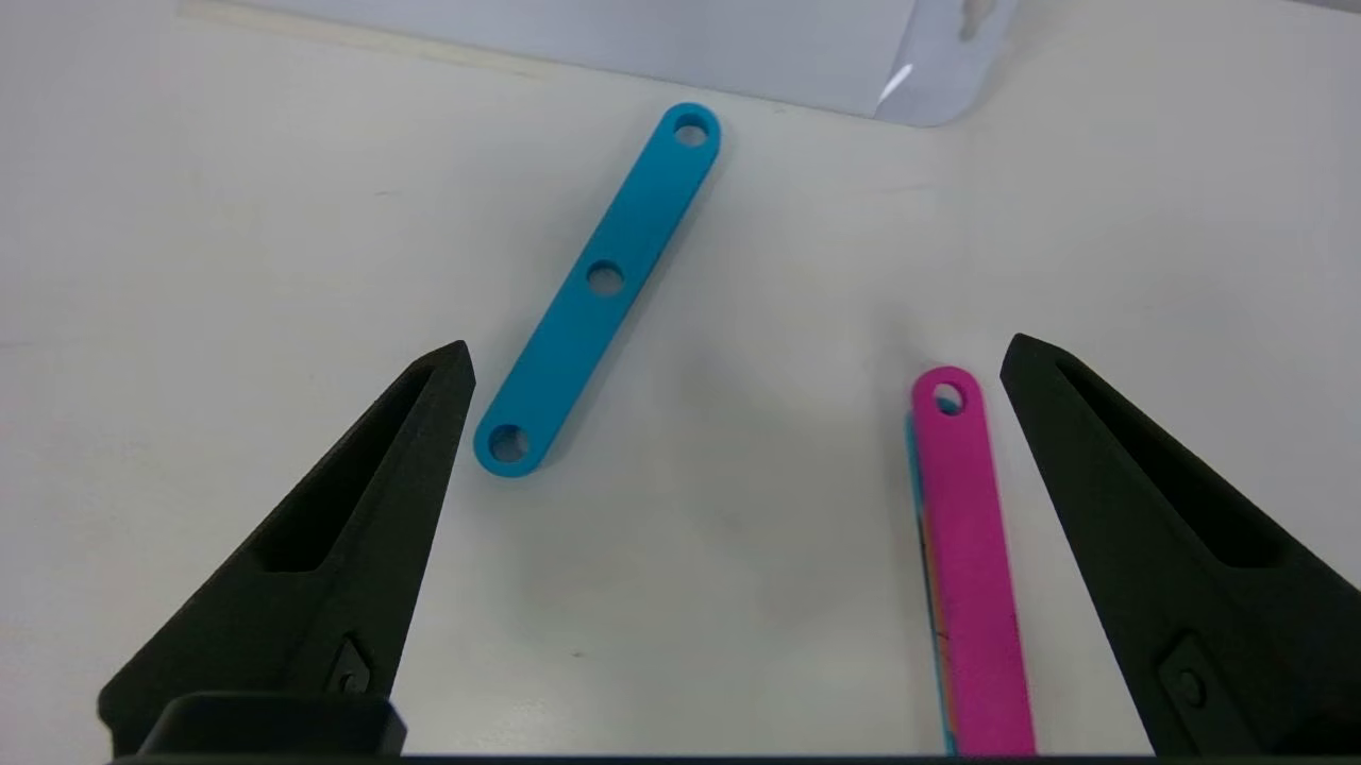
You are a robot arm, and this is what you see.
Suppose the blue strip @ (559, 357) stays put and the pink strip @ (965, 543) is blown away from it. Would the pink strip @ (965, 543) drift to the right in the photo? yes
If the pink strip @ (965, 543) slid into the blue strip @ (559, 357), which way would the blue strip @ (559, 357) get knocked from the camera's view, left or right? left
